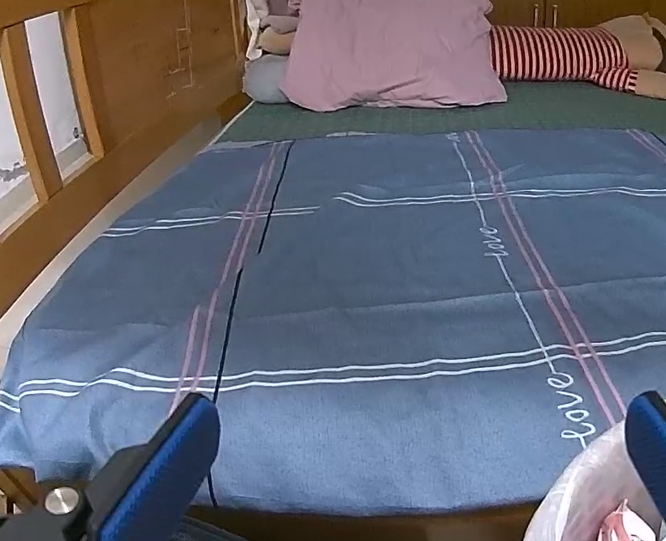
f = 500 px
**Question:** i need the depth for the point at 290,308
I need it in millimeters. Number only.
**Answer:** 502

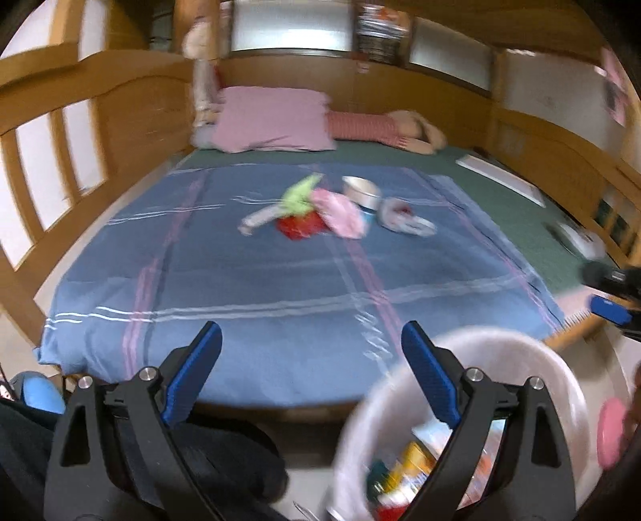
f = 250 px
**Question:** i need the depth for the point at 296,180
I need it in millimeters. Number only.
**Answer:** 656

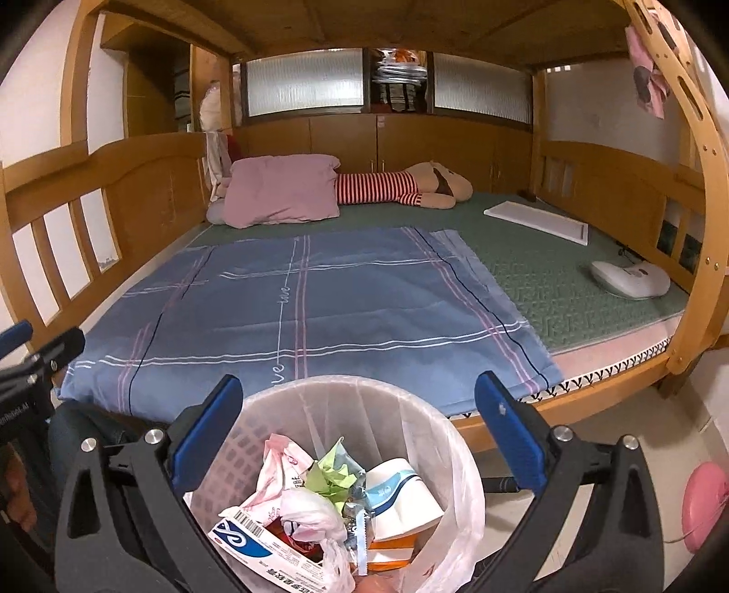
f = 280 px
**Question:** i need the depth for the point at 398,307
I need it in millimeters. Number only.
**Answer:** 547

